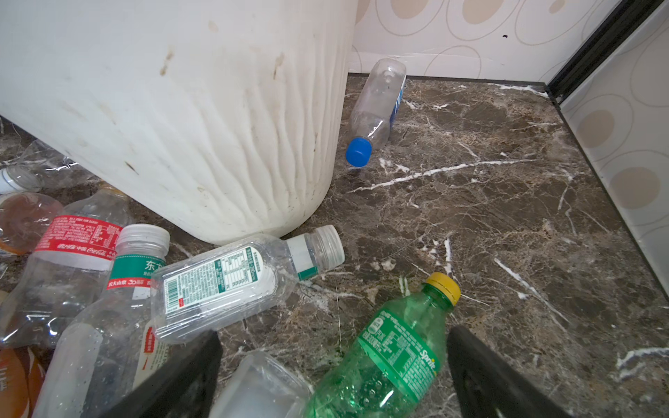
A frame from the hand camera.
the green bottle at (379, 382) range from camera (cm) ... 16.7
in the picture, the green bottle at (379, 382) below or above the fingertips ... below
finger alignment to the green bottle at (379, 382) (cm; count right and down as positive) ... (3.4, 9.3)
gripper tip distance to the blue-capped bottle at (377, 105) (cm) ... 27.2
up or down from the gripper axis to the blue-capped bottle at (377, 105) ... up
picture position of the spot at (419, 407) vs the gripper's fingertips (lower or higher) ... lower
